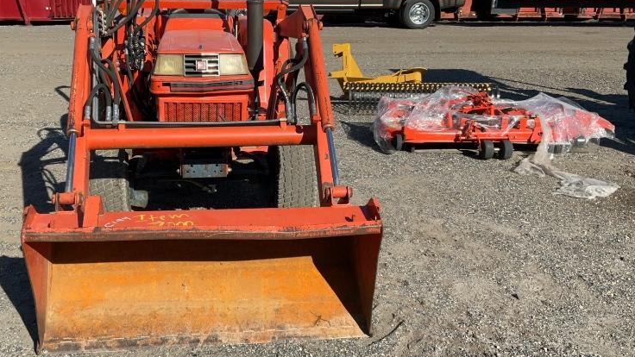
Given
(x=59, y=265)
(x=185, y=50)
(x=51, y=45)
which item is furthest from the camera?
(x=51, y=45)

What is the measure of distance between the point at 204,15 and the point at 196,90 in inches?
48.8

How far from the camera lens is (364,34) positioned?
54.5 feet

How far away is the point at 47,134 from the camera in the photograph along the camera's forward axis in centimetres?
763

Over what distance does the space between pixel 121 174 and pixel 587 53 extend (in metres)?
12.6

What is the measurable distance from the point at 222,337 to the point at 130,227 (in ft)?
2.44

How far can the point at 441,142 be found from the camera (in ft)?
23.8

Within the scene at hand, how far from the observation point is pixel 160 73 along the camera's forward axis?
4692 millimetres

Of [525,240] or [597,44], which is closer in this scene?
[525,240]

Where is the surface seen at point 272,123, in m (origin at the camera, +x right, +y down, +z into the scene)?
(-0.27, -0.33, 4.42)

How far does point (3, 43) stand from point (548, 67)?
413 inches

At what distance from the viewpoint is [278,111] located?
5232mm

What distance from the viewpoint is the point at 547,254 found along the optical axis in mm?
5006

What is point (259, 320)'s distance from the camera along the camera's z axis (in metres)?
3.78

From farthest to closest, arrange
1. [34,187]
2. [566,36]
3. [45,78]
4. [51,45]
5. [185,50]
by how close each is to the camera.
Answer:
[566,36] > [51,45] > [45,78] > [34,187] > [185,50]

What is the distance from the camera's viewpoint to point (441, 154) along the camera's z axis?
730 centimetres

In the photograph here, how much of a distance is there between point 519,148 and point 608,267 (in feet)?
9.21

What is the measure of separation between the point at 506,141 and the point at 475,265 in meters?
2.63

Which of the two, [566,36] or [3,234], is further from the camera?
[566,36]

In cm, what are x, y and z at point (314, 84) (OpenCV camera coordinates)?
(-2, -61, 474)

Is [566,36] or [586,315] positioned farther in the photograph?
[566,36]

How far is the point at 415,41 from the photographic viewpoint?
1581 centimetres

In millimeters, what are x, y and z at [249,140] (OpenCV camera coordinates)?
(-397, -225, 4276)
